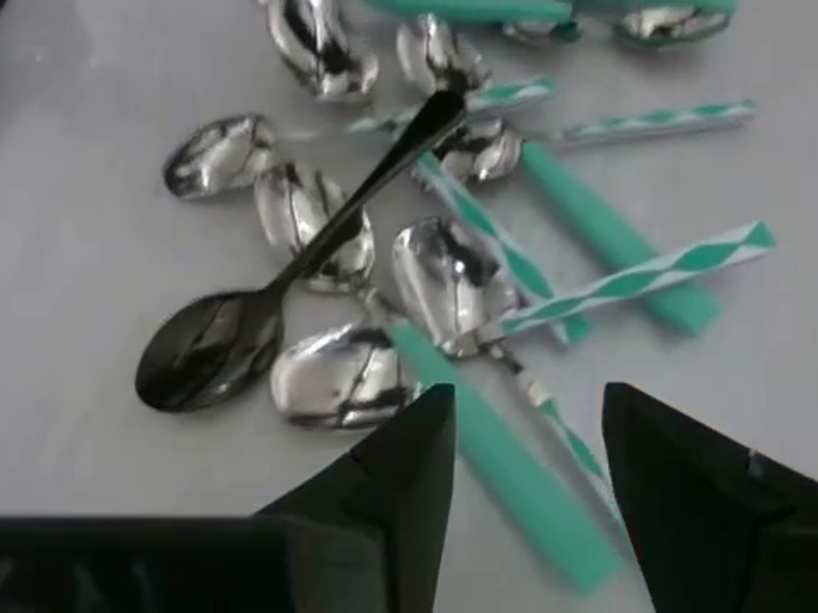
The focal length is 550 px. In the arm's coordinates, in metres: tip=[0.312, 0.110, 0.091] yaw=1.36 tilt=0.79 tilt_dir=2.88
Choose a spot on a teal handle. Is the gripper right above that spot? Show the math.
Teal handle: at (515, 469)
Going straight down, the gripper lands at: (495, 465)
Gap right in the image ~ 0.007 m
Gap up in the image ~ -0.001 m
Image right, in the arm's axes = (cos(yaw), sin(yaw)) = (cos(1.36), sin(1.36)) = (0.209, 0.978)
Image up, in the arm's axes = (-sin(yaw), cos(yaw)) = (-0.978, 0.209)
Move = gap right * image right + gap up * image up = 0.007 * (0.209, 0.978) + (-0.001) * (-0.978, 0.209) = (0.002, 0.007) m
Goal = tip + move = (0.312, 0.110) + (0.002, 0.007) = (0.314, 0.117) m
Distance to move = sqrt(0.002**2 + 0.007**2) = 0.007 m
Lined up (within 0.02 m)? 0.007 < 0.02, so yes
